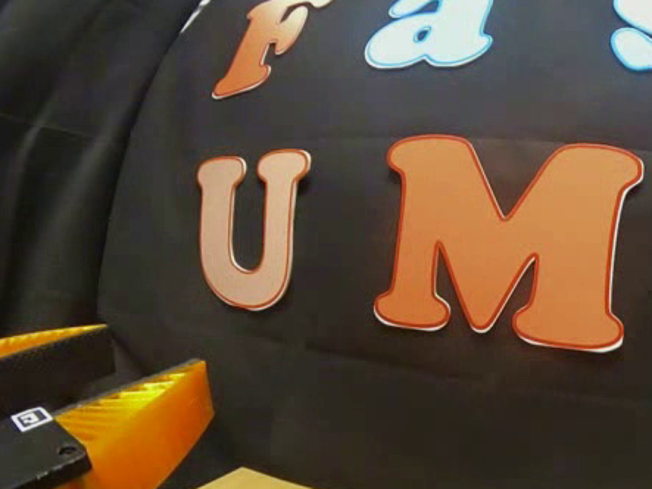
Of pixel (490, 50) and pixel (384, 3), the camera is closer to pixel (490, 50).
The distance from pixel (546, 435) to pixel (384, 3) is 82.9 centimetres.
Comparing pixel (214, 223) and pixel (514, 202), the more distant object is pixel (214, 223).
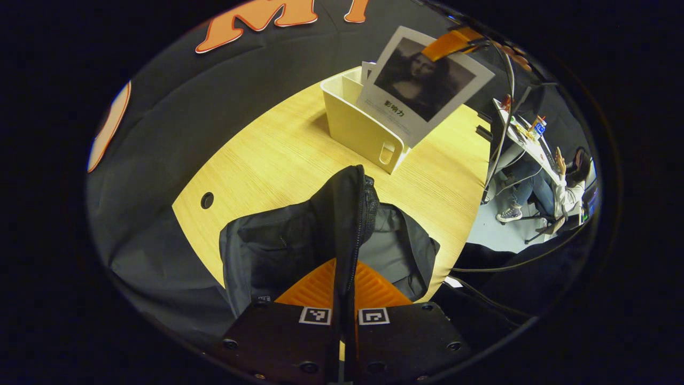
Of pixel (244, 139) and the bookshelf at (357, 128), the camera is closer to the bookshelf at (357, 128).
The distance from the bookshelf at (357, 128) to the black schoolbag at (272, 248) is 33.0 centimetres.
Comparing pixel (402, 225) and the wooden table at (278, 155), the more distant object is the wooden table at (278, 155).
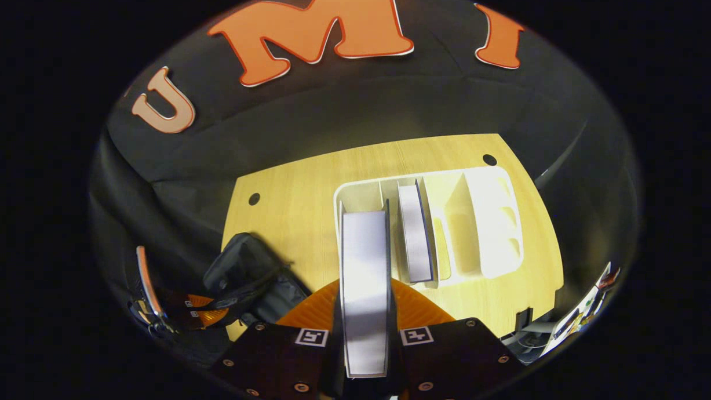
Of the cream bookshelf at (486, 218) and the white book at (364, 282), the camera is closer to the white book.
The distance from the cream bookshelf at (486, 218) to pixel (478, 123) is 41.0 centimetres.
